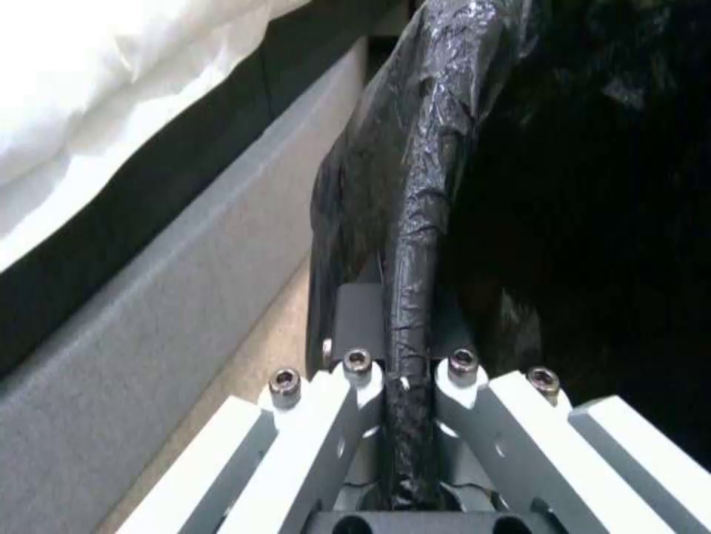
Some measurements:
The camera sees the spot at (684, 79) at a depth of 15.4 centimetres.
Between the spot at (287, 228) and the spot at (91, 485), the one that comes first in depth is the spot at (91, 485).
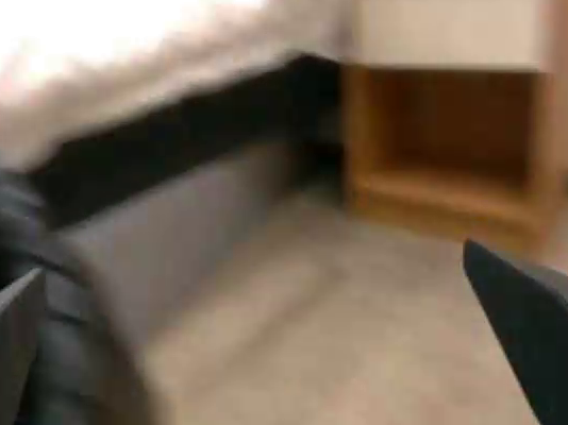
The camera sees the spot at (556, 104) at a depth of 102.4 centimetres.
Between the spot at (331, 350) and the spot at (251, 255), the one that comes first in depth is the spot at (331, 350).
